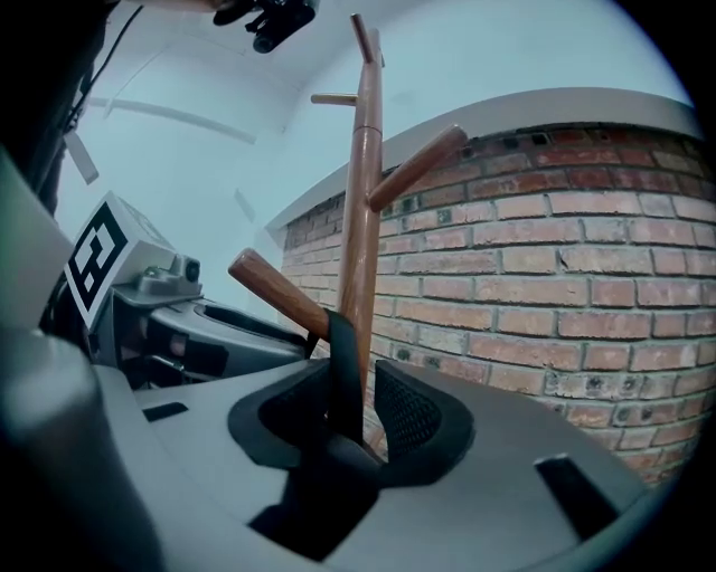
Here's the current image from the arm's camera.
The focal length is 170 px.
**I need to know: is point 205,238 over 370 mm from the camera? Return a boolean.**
true

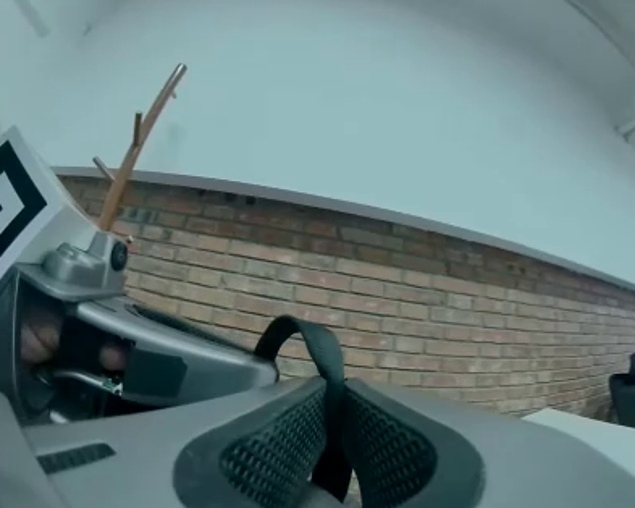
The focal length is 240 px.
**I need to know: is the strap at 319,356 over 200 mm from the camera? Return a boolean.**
false

